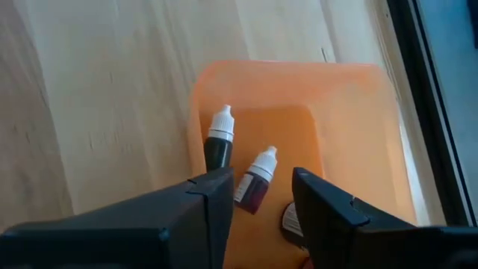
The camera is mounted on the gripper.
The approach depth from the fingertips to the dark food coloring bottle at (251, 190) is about 4 cm.
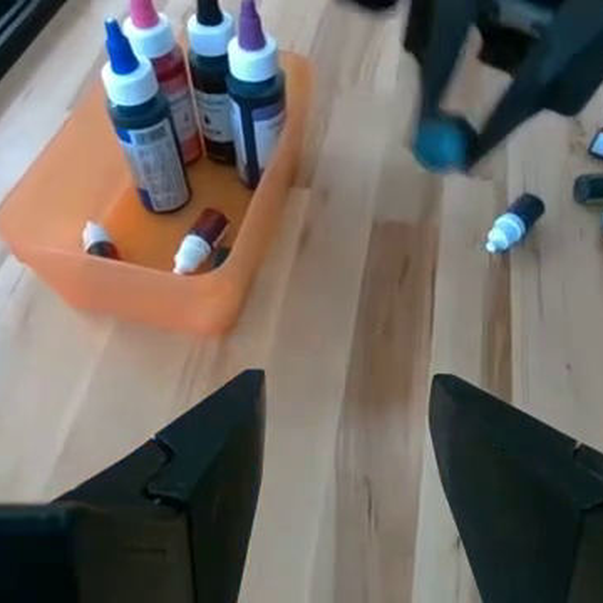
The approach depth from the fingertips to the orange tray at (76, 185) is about 24 cm.
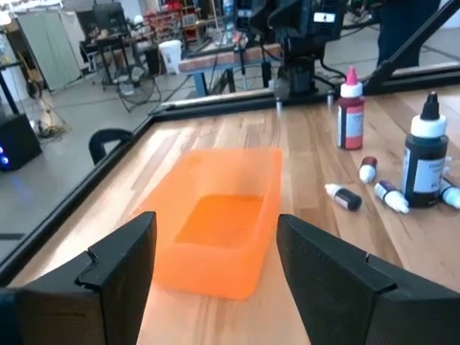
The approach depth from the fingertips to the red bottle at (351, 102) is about 35 cm.
